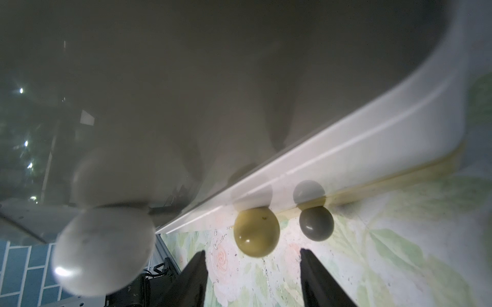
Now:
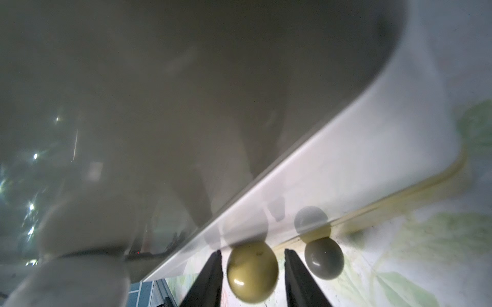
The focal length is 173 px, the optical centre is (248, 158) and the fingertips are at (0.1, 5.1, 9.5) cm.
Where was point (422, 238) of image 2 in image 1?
[416, 198]
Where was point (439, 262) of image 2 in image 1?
[428, 219]
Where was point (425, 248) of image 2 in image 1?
[417, 207]
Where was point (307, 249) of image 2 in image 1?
[302, 215]
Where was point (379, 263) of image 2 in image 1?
[373, 222]
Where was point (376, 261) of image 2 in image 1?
[370, 220]
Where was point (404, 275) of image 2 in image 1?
[395, 231]
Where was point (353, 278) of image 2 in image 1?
[347, 235]
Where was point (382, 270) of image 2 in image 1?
[376, 227]
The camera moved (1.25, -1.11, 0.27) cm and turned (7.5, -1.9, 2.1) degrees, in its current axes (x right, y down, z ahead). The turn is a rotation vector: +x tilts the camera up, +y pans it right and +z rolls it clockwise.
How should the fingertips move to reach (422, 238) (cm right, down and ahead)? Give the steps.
Match in image 1: (416, 198)
Lens distortion: small, but non-square pixels can throw off triangulation
Depth by eye ≈ 11.9 cm
Right of the camera ≈ 12.1 cm
Down from the camera ≈ 5.1 cm
From the fingertips = (right, down, depth) - fingertips = (12.1, 5.1, 11.9) - (0.1, 5.1, 9.5) = (12.0, 0.0, 2.4) cm
Between the fingers? no
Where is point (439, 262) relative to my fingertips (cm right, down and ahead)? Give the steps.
Match in image 1: (428, 219)
Lens distortion: small, but non-square pixels can throw off triangulation
Depth by eye ≈ 11.1 cm
Right of the camera ≈ 12.3 cm
Down from the camera ≈ 6.2 cm
From the fingertips = (right, down, depth) - fingertips = (12.3, 6.2, 11.1) - (0.1, 5.1, 9.5) = (12.2, 1.1, 1.6) cm
Between the fingers? no
